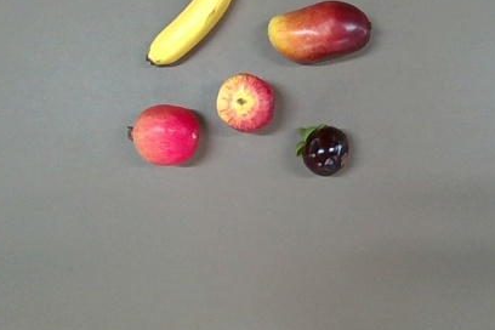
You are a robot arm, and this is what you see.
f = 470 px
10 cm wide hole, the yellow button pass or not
No yellow button visible
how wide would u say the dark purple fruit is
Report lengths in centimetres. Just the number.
5.6
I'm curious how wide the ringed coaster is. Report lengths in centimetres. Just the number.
No ringed coaster in this image
